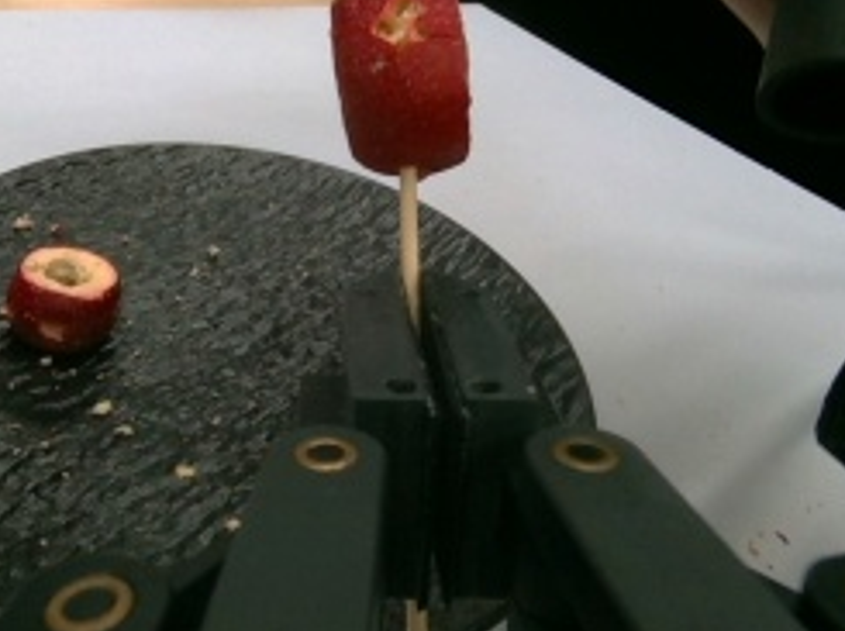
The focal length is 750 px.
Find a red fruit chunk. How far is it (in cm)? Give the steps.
Pixel: (63, 301)
Edge pixels: (8, 298), (118, 298)
Apparent size = 118 - 8 = 110 px
True size ≈ 2.9 cm
Depth = focal length * true size / apparent size = 750 * 2.9 / 110 = 19.8 cm
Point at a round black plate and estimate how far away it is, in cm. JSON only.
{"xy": [12, 449], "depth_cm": 17.9}
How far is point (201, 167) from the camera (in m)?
0.287
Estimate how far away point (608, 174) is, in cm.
41.2
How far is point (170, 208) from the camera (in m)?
0.270
